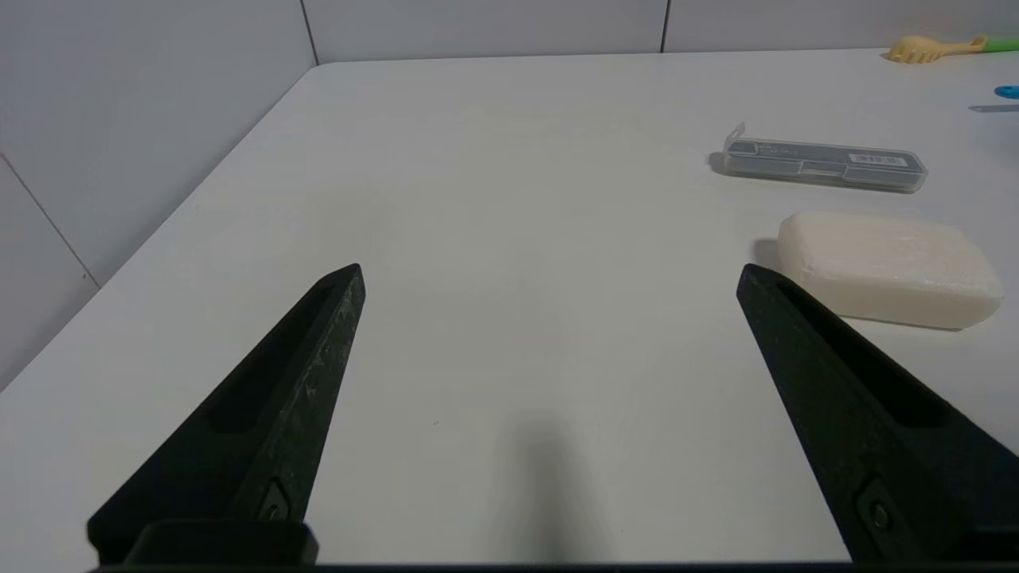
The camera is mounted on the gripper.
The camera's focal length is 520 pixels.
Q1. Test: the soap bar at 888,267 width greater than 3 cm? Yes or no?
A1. yes

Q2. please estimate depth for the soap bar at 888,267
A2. roughly 26.7 cm

